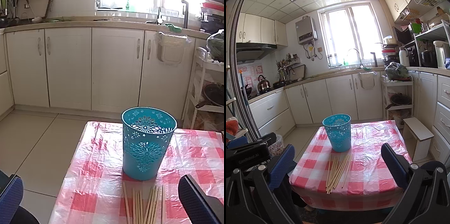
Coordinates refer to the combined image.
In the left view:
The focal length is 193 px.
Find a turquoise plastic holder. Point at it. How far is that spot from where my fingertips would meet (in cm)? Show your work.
Where the fingertips would meet: pixel (99, 172), depth ~ 13.1 cm
Turquoise plastic holder: pixel (148, 142), depth ~ 41.4 cm
Ahead = object depth - fingertip depth = 41.4 - 13.1 = 28.3 cm
Right of the fingertips ~ 10.8 cm
Down from the fingertips ~ 1.1 cm
Distance = sqrt(ahead**2 + right**2 + down**2) = sqrt(28.3**2 + 10.8**2 + 1.1**2) = 30.3 cm
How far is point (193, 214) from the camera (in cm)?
8.7
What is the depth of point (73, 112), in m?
1.639
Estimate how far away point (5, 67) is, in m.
1.466
